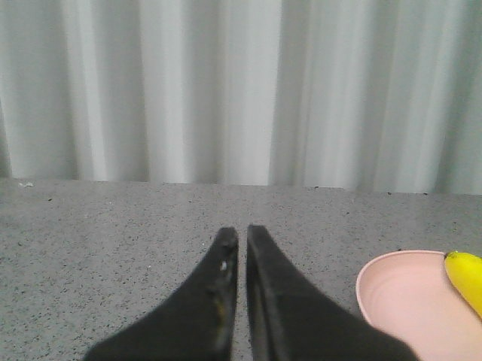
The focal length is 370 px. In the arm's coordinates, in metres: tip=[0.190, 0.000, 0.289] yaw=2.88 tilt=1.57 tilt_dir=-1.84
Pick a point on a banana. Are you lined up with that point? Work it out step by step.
Banana: at (468, 278)
Where the gripper would land if it went straight down: below the image
Gap right in the image: about 0.243 m
Gap up in the image: about 0.208 m
Image right, in the arm's axes = (cos(yaw), sin(yaw)) = (cos(2.88), sin(2.88)) = (-0.966, 0.259)
Image up, in the arm's axes = (-sin(yaw), cos(yaw)) = (-0.259, -0.966)
Move = gap right * image right + gap up * image up = 0.243 * (-0.966, 0.259) + 0.208 * (-0.259, -0.966) = (-0.289, -0.138) m
Goal = tip + move = (0.190, 0.000) + (-0.289, -0.138) = (-0.099, -0.138) m
Distance to move = sqrt((-0.289)^2 + (-0.138)^2) = 0.320 m
Lined up (within 0.02 m)? 0.320 >= 0.02, so no
